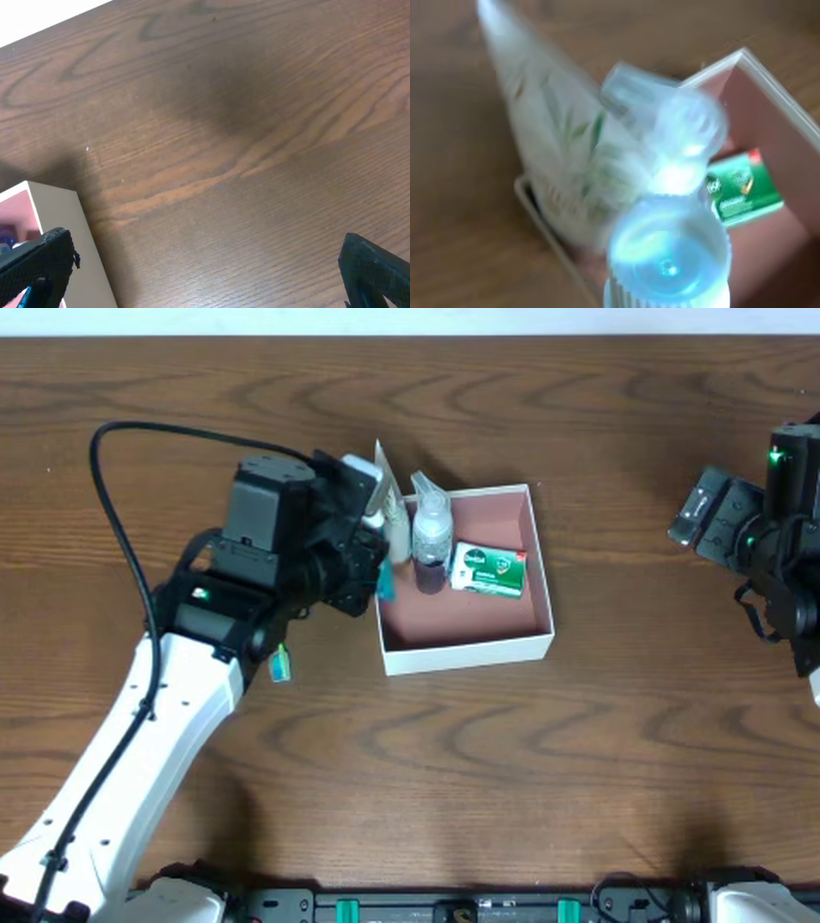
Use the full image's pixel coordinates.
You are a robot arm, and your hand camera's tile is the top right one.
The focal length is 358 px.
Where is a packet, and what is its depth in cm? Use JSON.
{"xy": [742, 190], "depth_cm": 29.8}
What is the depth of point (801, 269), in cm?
31.0
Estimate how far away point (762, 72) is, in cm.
26.5
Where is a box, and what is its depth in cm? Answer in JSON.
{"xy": [803, 177], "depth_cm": 28.6}
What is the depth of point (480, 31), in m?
0.346
